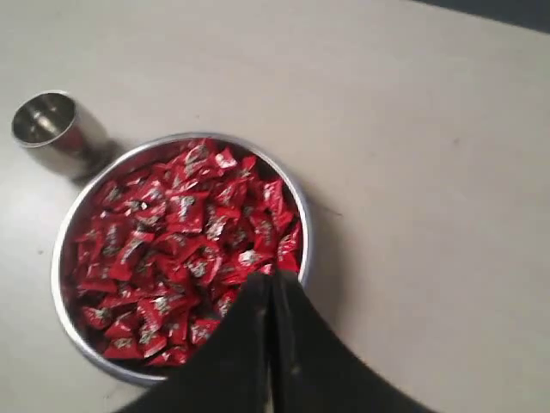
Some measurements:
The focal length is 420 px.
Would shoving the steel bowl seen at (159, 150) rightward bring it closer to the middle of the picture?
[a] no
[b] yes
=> [b]
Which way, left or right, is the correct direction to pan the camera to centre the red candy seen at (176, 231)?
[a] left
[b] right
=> [a]
